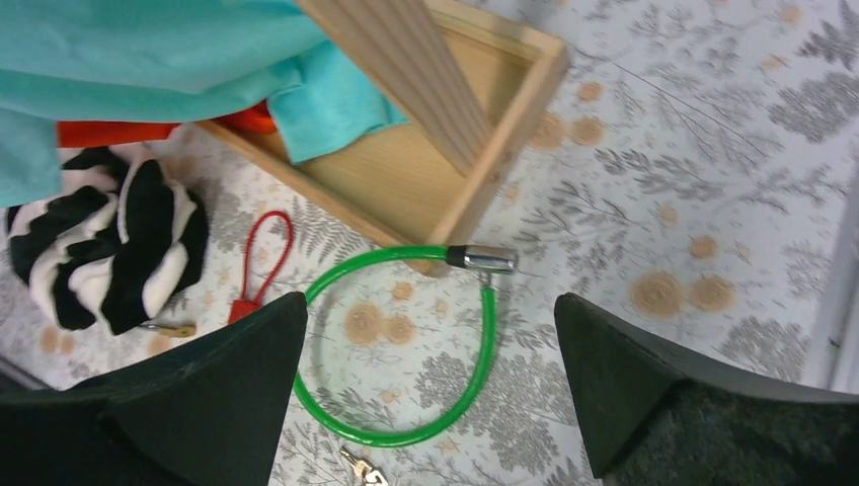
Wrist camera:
Operator: Tell me the along-axis distance from the gripper's tips to the teal garment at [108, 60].
1. 9in 2. 3in 3. 5in
Robot: 1
Operator: Would you say the teal garment is left or right of the gripper?
1. right 2. left
Robot: 2
